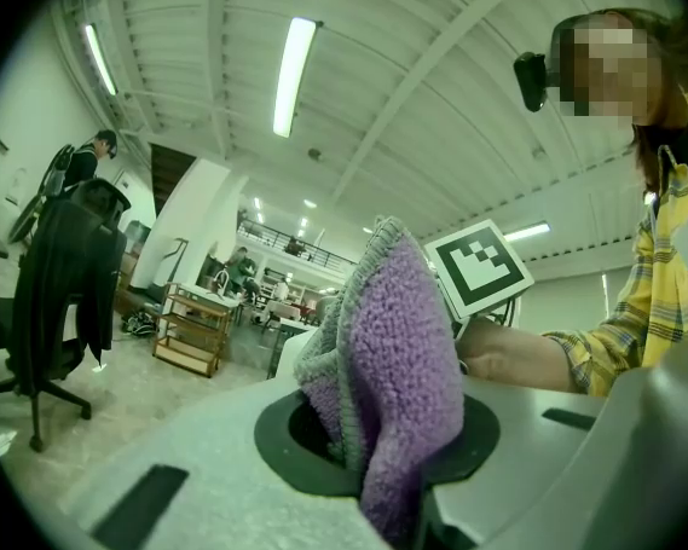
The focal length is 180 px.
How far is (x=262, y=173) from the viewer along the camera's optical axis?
2632mm

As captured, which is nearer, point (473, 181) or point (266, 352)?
point (473, 181)

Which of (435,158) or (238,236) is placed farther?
(238,236)

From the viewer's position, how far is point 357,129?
1.759 m

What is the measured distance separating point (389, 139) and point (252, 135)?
200.0 cm

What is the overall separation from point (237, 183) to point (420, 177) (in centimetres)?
267.6

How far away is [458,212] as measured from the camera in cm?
242.7

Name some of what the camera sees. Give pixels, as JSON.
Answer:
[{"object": "purple cloth", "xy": [391, 366]}]

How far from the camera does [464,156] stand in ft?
5.066

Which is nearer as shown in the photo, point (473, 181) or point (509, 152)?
point (509, 152)

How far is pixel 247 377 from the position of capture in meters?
1.925

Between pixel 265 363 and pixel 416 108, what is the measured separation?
3508mm

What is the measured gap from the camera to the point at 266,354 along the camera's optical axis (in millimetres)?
2431

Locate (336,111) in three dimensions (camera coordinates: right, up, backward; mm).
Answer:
(-129, 1772, -1605)

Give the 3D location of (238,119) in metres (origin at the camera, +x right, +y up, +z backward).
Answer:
(-1.519, 2.120, -1.925)

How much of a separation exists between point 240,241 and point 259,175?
121.06 inches

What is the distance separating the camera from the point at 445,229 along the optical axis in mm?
2954

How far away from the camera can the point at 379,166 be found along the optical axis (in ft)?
7.155
